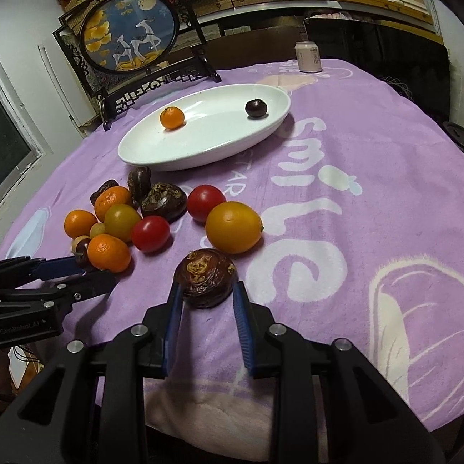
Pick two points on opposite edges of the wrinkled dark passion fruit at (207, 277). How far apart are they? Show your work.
Actual size: about 3.6 cm
Endpoints: (193, 251), (221, 303)
Size in pixels = sqrt((221 - 193)^2 + (303 - 251)^2) = 59 px
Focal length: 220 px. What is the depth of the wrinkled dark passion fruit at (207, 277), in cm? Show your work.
Distance = focal length * actual size / size in pixels = 220 * 3.6 / 59 = 13.4 cm
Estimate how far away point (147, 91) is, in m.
0.59
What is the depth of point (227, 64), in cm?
101.1
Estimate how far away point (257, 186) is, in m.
0.19
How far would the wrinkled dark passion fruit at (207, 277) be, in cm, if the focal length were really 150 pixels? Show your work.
Distance = focal length * actual size / size in pixels = 150 * 3.6 / 59 = 9.2 cm
